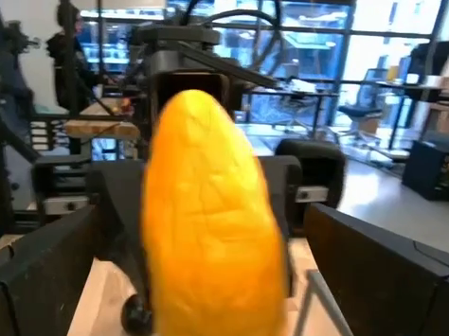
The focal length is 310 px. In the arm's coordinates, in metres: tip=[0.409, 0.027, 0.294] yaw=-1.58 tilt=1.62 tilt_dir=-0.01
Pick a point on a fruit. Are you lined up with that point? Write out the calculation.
Fruit: pixel (210, 227)
Going straight down, the gripper lands at: (210, 221)
Gap right in the picture: about -0.001 m
Gap up in the picture: about -0.014 m
Picture right, in the arm's axes = (cos(yaw), sin(yaw)) = (cos(-1.58), sin(-1.58)) = (-0.009, -1.000)
Picture up, in the arm's axes = (-sin(yaw), cos(yaw)) = (1.000, -0.009)
Move = gap right * picture right + gap up * picture up = -0.001 * (-0.009, -1.000) + (-0.014) * (1.000, -0.009) = (-0.014, 0.001) m
Target = tip + move = (0.409, 0.027) + (-0.014, 0.001) = (0.395, 0.028) m
Distance to move = sqrt((-0.014)^2 + 0.001^2) = 0.014 m
Lined up (within 0.02 m)? 0.014 < 0.02, so yes
